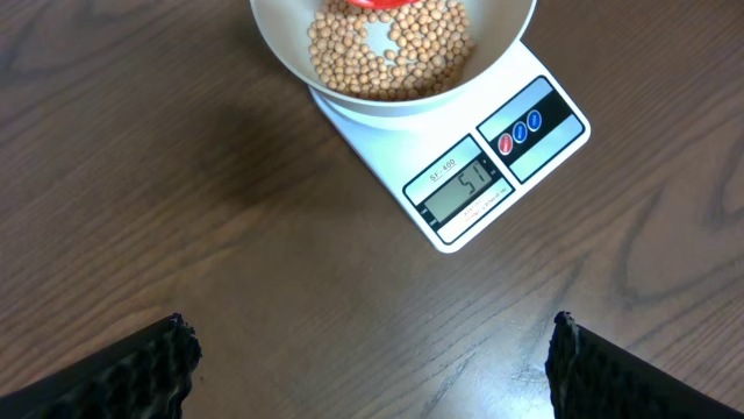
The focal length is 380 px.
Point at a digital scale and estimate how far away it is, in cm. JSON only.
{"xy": [458, 157], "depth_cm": 28.6}
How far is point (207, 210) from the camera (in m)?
0.307
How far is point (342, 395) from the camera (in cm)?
28.6
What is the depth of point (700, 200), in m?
0.298
